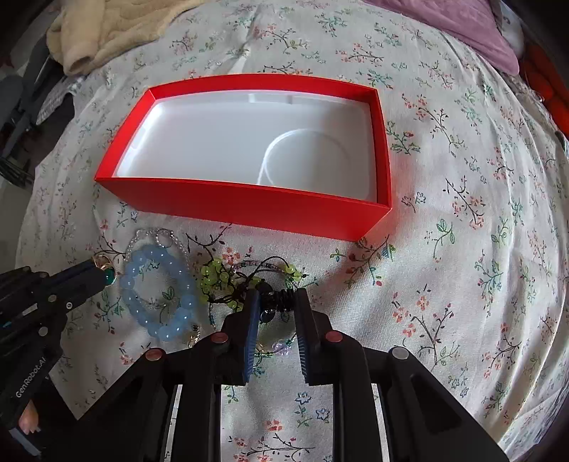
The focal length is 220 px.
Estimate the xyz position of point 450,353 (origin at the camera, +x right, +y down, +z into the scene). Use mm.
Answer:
(133, 88, 112)

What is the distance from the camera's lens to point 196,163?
0.127m

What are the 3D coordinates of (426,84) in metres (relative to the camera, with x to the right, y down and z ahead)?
(0.181, -0.191, 0.169)

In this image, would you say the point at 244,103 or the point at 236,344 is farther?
the point at 244,103

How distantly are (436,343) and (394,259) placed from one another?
7.5cm

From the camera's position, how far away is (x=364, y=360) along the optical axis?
0.213 feet

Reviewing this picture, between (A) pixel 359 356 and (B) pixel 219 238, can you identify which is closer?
(A) pixel 359 356

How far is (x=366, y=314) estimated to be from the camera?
0.128m

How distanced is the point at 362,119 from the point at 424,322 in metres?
0.146

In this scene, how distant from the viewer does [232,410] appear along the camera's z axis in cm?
11.7

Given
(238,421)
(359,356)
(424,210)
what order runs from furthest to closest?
1. (424,210)
2. (238,421)
3. (359,356)

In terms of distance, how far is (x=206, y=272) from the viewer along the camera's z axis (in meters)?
0.141

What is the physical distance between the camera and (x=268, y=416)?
0.375 ft

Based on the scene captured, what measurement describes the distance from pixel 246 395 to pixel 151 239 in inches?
5.40

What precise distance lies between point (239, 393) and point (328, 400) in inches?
2.38

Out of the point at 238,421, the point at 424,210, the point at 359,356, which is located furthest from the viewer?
the point at 424,210

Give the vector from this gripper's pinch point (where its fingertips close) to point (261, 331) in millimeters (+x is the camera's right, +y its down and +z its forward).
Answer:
(-12, 23, 4)

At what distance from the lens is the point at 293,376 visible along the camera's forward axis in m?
0.124

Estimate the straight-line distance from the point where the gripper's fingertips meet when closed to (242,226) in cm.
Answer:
5.5

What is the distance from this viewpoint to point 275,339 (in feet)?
0.430

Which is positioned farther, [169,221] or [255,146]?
[169,221]

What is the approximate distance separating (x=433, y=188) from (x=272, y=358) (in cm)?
17.8

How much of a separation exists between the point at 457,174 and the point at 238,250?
0.673ft

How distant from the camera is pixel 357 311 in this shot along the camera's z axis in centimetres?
12.8

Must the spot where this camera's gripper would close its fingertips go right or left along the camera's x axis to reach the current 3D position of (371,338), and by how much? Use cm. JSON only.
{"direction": "right", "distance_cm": 5.9}

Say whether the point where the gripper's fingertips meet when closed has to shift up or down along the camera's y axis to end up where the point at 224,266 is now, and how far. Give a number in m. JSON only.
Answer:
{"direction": "up", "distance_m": 0.019}

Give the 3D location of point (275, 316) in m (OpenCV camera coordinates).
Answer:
(-0.002, 0.049, 0.135)
